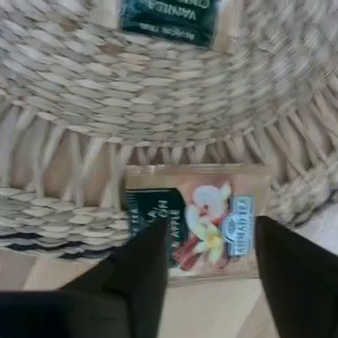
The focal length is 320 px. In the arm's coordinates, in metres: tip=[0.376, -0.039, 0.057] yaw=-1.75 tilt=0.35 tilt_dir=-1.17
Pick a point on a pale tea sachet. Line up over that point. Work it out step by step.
Pale tea sachet: at (196, 208)
Spot straight below the gripper: (172, 198)
Error right in the picture ≈ 0.013 m
Error up in the picture ≈ -0.007 m
Picture right, in the arm's axes = (cos(yaw), sin(yaw)) = (cos(-1.75), sin(-1.75)) = (-0.178, -0.984)
Picture up, in the arm's axes = (-sin(yaw), cos(yaw)) = (0.984, -0.178)
Move = error right · picture right + error up · picture up = 0.013 · (-0.178, -0.984) + (-0.007) · (0.984, -0.178) = (-0.009, -0.012) m
New position = tip + move = (0.376, -0.039) + (-0.009, -0.012) = (0.367, -0.051) m
Length of the move = √((-0.009)² + (-0.012)²) = 0.015 m
Already lined up (within 0.02 m)? 0.015 < 0.02, so yes
